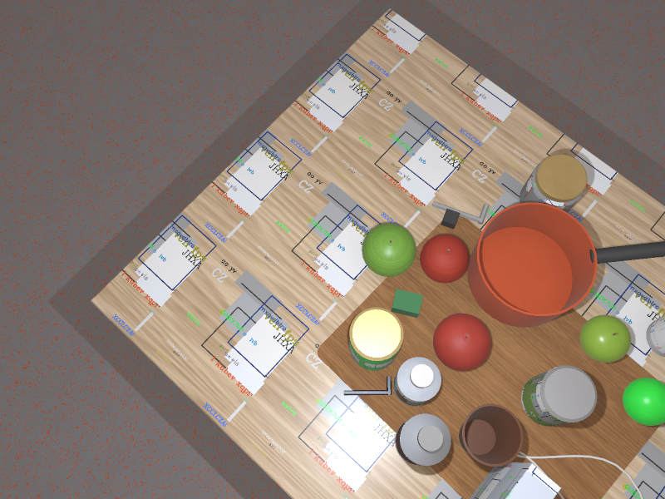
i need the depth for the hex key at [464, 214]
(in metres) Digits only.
1.048
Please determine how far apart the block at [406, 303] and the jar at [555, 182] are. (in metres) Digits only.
0.283
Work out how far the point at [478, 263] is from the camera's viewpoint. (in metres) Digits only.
0.929
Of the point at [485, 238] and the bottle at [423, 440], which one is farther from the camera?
point at [485, 238]
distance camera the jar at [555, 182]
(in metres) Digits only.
0.962
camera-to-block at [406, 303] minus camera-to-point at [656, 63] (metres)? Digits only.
-0.870
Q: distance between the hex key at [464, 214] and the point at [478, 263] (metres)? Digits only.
0.141
